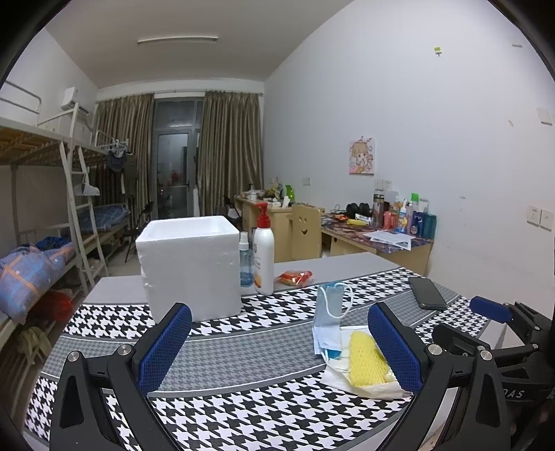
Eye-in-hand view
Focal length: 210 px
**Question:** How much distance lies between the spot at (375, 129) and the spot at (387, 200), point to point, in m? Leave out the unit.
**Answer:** 0.59

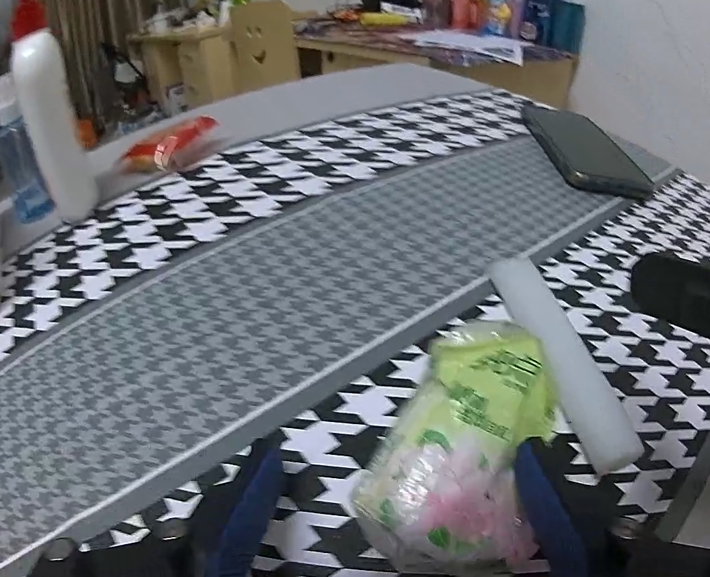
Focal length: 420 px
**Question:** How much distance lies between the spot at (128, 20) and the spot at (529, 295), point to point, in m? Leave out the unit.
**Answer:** 3.80

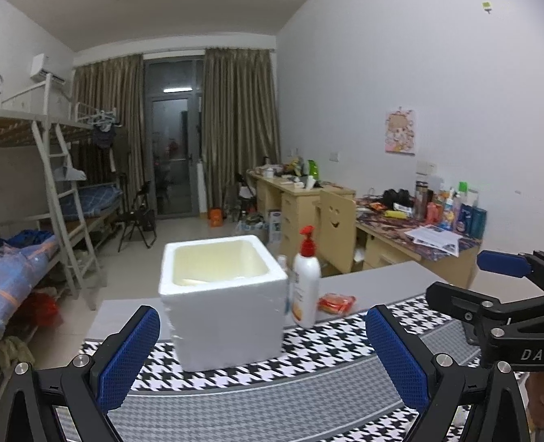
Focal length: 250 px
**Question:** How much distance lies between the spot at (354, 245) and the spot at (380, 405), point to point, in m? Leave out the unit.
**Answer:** 0.99

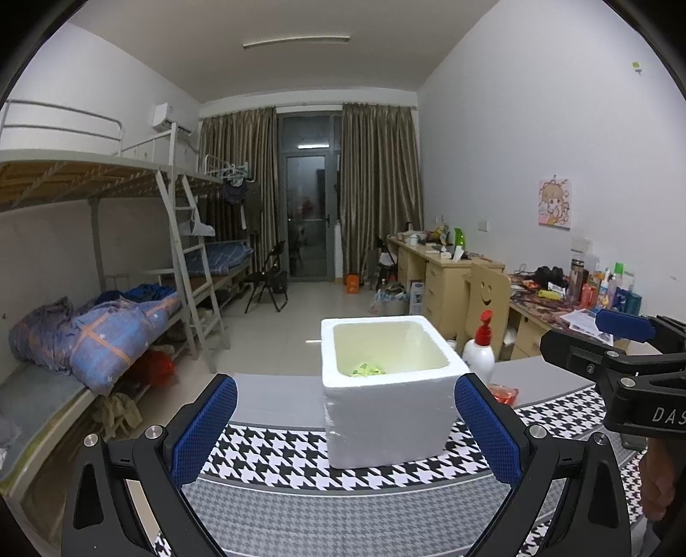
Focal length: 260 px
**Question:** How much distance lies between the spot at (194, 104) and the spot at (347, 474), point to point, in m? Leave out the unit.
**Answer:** 4.64

